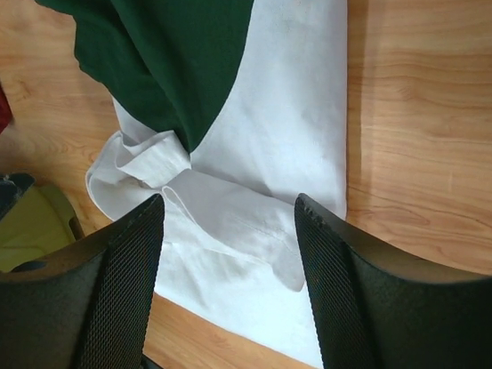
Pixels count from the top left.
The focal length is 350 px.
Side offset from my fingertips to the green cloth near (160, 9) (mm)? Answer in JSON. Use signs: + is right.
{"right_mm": -46}
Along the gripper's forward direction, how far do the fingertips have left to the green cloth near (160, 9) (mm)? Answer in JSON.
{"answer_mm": 135}
